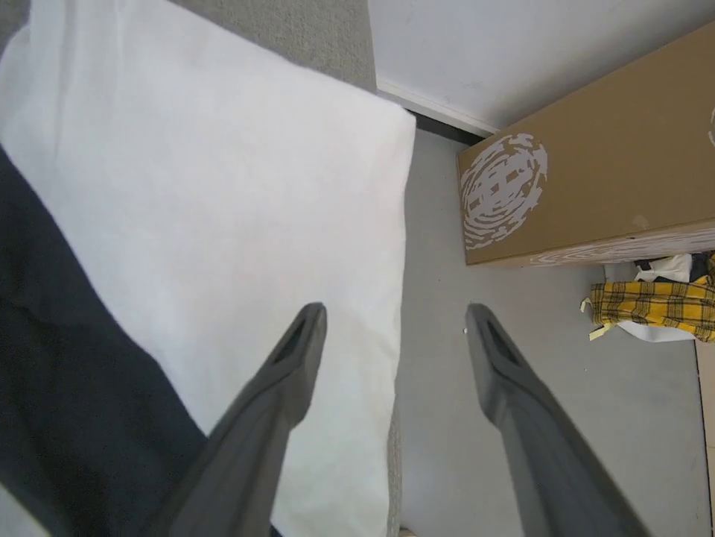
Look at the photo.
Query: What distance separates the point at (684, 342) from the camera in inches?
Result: It's 46.4 inches away.
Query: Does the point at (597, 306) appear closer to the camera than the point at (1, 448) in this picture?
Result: no
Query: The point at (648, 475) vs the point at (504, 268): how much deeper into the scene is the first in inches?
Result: 7.1 inches behind.
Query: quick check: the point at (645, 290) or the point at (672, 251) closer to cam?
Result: The point at (672, 251) is nearer the lens.
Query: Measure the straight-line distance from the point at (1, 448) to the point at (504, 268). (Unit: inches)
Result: I get 31.7 inches.
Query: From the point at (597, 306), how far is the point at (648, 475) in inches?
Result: It's about 21.7 inches.
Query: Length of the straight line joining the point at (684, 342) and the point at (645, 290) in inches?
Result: 23.6 inches or so.
